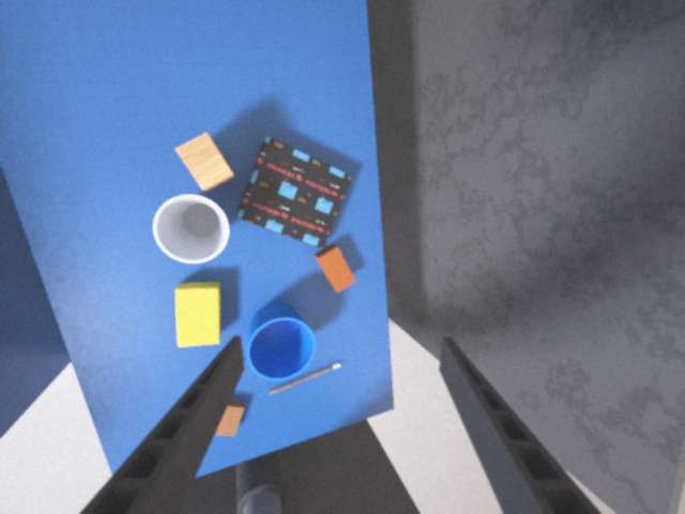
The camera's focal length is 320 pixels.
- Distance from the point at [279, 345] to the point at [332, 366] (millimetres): 111
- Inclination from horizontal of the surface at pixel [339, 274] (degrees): 0
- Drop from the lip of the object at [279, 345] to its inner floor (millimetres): 73
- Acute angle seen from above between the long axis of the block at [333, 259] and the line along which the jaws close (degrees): 62
